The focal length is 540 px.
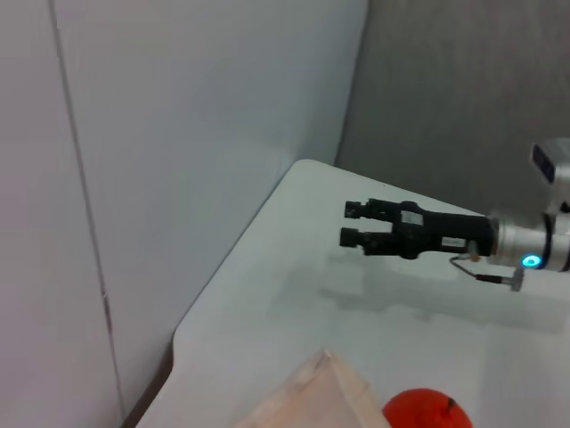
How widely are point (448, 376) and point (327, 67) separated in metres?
0.48

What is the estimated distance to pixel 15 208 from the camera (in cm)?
29.9

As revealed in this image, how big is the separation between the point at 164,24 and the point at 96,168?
0.11m

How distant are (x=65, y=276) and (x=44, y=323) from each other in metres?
0.03

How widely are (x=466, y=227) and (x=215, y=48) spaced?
28.4cm

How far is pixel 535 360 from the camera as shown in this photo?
606 mm

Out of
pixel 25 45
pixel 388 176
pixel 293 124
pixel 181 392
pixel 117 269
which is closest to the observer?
pixel 25 45

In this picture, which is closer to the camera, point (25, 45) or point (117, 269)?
point (25, 45)

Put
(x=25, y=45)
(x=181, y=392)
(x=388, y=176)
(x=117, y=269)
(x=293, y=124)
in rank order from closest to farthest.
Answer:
1. (x=25, y=45)
2. (x=117, y=269)
3. (x=181, y=392)
4. (x=293, y=124)
5. (x=388, y=176)

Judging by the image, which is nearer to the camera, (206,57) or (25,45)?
(25,45)

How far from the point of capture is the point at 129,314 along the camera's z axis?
473 mm

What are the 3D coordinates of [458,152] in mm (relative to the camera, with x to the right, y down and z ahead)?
(353, -127, 1075)

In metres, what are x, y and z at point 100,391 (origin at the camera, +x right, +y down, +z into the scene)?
(-0.154, 0.151, 0.471)

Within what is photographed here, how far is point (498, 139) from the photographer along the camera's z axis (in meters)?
1.03

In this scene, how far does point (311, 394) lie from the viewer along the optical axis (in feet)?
1.81

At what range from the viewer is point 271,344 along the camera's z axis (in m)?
0.59

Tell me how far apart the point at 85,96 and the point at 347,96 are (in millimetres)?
786

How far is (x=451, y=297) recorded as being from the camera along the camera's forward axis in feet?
2.17

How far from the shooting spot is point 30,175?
0.30 metres

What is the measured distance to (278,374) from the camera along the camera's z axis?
0.56 meters

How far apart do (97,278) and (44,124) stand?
0.14 m

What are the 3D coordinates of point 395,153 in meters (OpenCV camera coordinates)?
(0.242, -0.130, 1.128)

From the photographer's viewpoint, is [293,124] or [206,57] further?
[293,124]
